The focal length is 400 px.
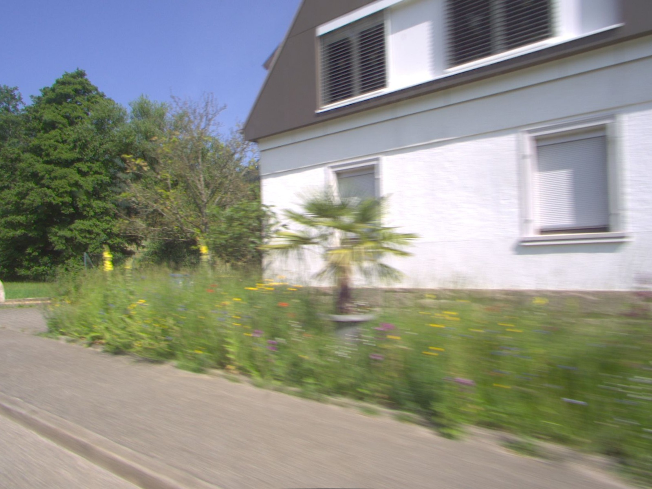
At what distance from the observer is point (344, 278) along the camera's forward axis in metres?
5.31

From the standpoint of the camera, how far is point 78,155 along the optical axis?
38540 mm

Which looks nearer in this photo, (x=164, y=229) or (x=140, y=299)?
(x=140, y=299)

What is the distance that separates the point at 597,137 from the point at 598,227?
1323 millimetres

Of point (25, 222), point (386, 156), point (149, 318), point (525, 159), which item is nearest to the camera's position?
point (149, 318)

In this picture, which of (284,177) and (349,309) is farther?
(284,177)

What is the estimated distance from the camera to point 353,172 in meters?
8.46

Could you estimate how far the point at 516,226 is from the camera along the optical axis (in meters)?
6.56

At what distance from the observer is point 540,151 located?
21.4 feet

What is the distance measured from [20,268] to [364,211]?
44.5 m

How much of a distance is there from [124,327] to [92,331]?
2.49 ft

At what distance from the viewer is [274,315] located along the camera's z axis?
16.1ft

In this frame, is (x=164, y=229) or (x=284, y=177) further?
(x=164, y=229)

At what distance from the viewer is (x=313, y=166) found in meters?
8.92

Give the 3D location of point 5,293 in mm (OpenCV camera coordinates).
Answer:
(-9572, 1416, 11928)

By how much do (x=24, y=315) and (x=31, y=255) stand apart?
37269 mm

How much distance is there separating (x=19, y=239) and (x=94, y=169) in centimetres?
966

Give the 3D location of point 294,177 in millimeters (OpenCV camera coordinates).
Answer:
(-731, -1487, 9211)

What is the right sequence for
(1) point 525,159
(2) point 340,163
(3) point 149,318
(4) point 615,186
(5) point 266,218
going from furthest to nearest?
1. (5) point 266,218
2. (2) point 340,163
3. (1) point 525,159
4. (4) point 615,186
5. (3) point 149,318

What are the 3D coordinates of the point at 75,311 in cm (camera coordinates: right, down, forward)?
(-441, 113, 702)

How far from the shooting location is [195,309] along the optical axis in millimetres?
5240

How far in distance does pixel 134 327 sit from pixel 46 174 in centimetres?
4335

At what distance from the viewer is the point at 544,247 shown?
6.29 metres
